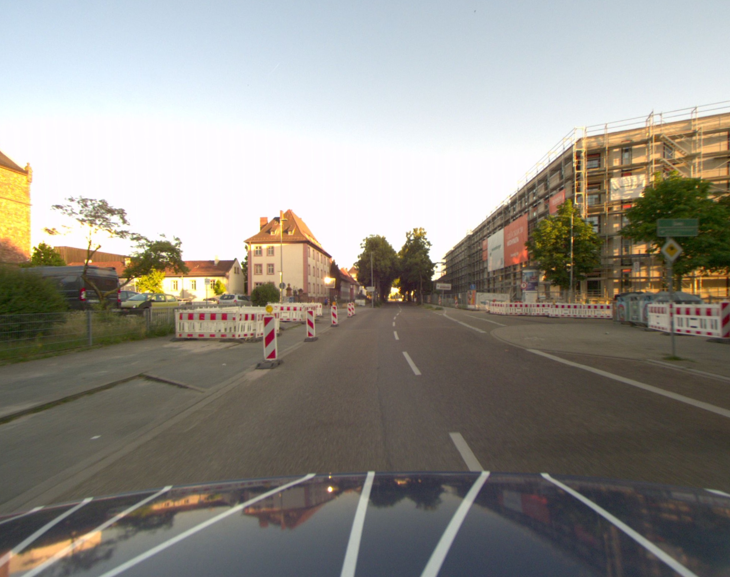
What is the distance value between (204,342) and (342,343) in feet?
17.4

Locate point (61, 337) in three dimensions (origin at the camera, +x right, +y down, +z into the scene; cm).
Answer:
(-1002, 161, 1136)

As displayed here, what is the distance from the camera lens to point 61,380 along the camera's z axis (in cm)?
698

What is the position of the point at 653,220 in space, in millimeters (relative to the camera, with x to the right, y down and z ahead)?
(15081, -3526, 17506)

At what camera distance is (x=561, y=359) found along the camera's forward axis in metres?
8.35

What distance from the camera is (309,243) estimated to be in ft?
203

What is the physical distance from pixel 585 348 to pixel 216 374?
10082 mm

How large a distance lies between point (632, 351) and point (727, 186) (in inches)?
1237

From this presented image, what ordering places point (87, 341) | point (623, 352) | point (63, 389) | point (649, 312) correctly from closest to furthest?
point (63, 389) < point (623, 352) < point (87, 341) < point (649, 312)

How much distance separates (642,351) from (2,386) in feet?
48.4

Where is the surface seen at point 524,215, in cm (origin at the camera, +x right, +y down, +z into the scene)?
(2068, -940, 4364)

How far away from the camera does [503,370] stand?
7280mm

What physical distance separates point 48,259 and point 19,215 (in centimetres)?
1034

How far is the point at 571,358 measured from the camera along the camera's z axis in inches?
334

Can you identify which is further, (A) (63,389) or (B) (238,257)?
(B) (238,257)

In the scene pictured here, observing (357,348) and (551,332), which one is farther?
(551,332)

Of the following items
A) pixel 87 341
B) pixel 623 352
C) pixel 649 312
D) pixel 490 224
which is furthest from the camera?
pixel 490 224

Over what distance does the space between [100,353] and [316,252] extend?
192 ft

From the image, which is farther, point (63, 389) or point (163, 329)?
point (163, 329)

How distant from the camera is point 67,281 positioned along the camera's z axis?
49.8ft

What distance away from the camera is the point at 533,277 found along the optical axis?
2914 centimetres

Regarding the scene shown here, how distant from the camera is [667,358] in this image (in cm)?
812

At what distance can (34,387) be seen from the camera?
651 cm
